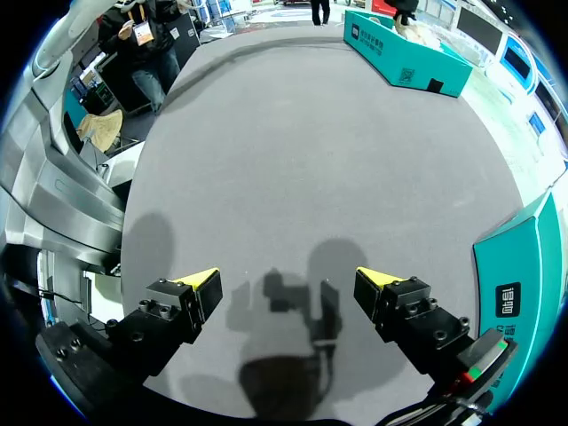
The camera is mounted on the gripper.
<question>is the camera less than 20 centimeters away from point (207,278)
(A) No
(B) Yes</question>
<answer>B</answer>
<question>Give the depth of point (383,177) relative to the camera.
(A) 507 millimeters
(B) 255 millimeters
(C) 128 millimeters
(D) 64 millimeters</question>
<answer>B</answer>
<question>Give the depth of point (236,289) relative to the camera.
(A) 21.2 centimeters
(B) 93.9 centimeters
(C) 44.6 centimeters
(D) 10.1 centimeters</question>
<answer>A</answer>
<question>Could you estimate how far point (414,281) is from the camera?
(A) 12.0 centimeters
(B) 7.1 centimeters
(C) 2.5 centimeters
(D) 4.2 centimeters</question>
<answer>B</answer>
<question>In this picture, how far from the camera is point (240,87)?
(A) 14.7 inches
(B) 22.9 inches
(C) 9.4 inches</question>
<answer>A</answer>
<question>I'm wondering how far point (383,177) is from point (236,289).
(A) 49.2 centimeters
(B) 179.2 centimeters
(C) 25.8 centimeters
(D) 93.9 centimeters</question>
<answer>C</answer>
